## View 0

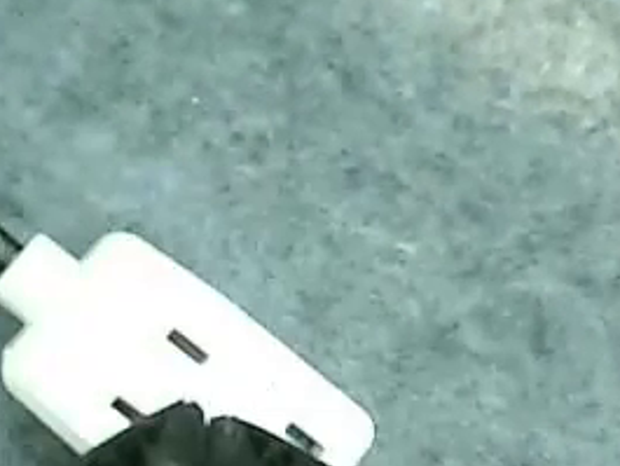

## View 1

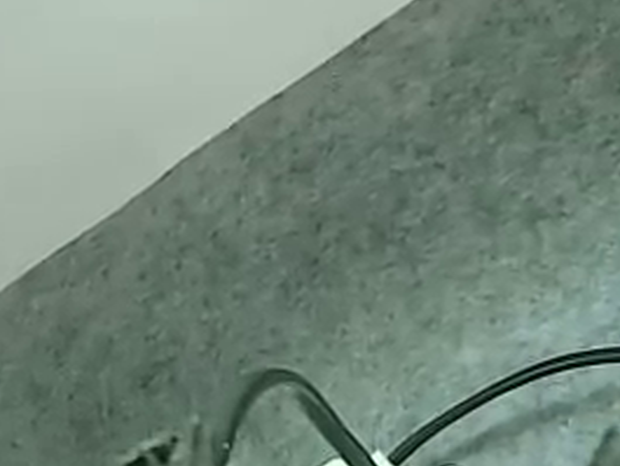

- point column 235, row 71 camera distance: 35.0 cm
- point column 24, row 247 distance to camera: 38.0 cm
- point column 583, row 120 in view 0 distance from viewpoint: 15.5 cm
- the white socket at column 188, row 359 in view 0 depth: 14.5 cm
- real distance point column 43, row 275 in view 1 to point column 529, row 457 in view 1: 19.2 cm
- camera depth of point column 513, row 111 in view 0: 15.4 cm
